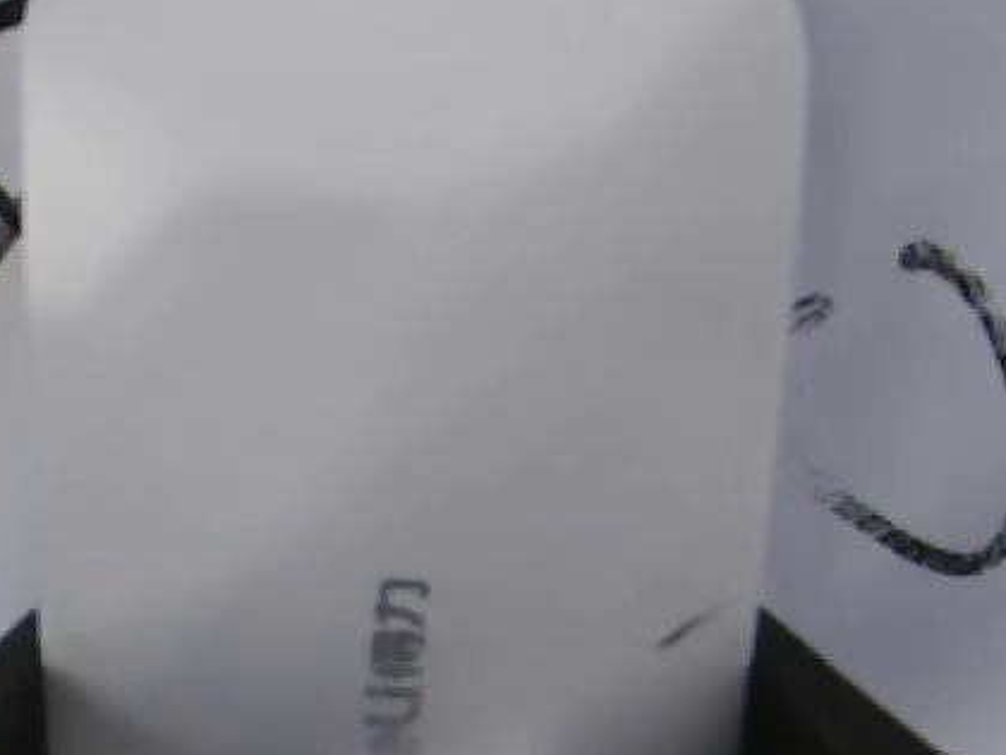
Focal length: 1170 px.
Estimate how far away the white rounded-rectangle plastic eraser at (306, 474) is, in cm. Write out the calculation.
Real size ≈ 6.0 cm
Edge pixels: (41, 474), (770, 474)
Size in pixels = 770 - 41 = 729 px
Depth = focal length * real size / size in pixels = 1170 * 6.0 / 729 = 9.6 cm
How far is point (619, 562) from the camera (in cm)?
9.7
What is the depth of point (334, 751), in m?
0.10
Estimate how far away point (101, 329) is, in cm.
9.5
